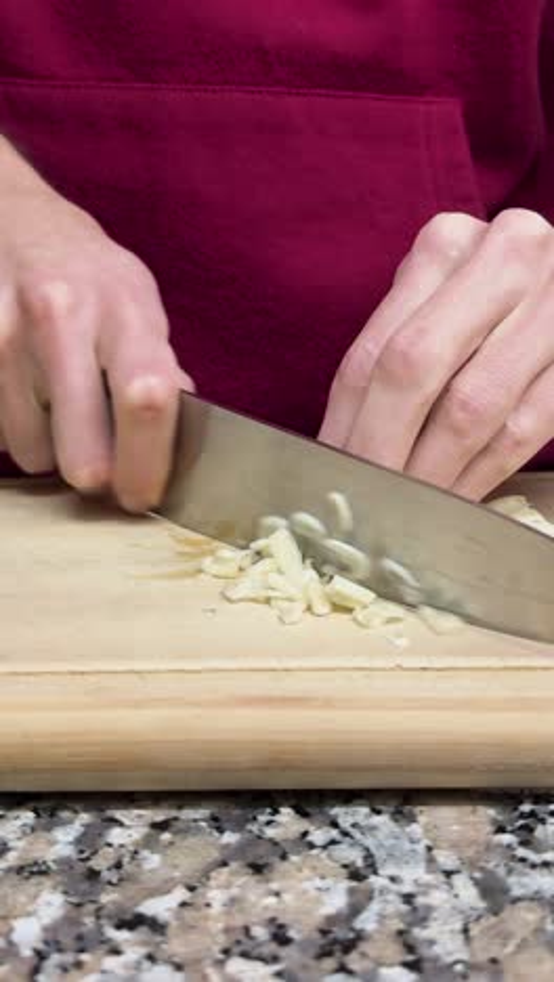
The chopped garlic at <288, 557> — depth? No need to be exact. 749 millimeters.
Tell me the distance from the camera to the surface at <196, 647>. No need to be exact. 703 millimeters.
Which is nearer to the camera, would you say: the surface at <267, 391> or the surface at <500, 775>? The surface at <500, 775>.
